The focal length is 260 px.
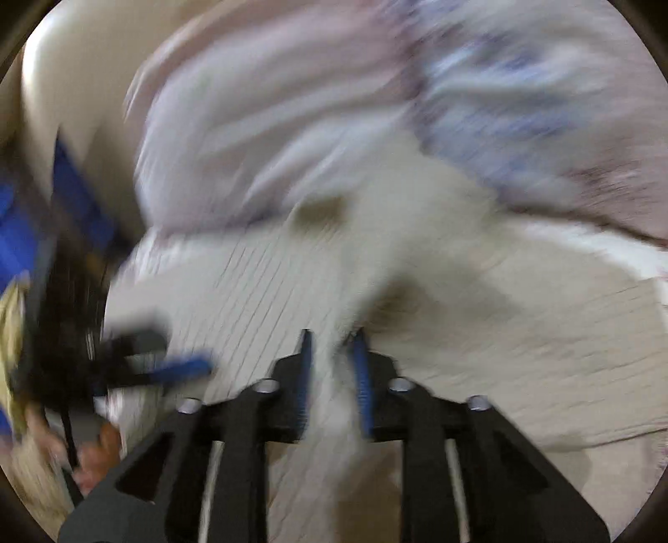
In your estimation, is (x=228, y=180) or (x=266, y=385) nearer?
(x=266, y=385)

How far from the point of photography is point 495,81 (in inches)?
5.28

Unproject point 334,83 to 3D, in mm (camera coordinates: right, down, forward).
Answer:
(0, -172, 190)

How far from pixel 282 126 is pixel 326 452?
0.261m

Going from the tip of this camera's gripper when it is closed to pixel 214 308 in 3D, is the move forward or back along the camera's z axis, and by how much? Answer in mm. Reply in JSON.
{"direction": "forward", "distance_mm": 63}

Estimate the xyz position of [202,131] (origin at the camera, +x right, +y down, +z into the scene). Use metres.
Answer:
(-0.144, -0.154, 0.226)

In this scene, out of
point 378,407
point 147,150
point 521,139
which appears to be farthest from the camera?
point 147,150

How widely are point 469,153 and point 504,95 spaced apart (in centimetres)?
6.6

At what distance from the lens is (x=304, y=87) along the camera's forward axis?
7.62 inches

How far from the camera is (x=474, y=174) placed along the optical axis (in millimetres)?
194

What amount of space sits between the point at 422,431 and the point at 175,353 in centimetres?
20.1

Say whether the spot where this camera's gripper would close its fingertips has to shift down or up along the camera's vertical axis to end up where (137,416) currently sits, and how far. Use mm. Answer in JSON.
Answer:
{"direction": "down", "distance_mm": 81}

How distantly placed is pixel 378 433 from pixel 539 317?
0.128m

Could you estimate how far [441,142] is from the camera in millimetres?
201

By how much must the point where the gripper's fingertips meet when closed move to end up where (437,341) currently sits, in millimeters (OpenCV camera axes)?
(58, 3, 5)

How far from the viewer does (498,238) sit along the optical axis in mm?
172

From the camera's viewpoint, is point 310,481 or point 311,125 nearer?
point 310,481

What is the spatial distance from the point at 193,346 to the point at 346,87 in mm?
261

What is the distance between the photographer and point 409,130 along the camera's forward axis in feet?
0.701

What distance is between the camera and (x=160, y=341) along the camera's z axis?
15.5 centimetres

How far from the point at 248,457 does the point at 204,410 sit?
2.6cm

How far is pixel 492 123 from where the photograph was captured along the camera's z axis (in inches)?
6.30

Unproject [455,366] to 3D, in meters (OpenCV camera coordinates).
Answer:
(0.065, 0.051, 0.120)

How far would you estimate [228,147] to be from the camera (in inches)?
9.33

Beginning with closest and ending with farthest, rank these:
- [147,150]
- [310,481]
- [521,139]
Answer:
[310,481], [521,139], [147,150]

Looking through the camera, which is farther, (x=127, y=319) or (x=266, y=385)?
(x=127, y=319)

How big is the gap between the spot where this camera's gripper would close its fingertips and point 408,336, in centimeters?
4.4
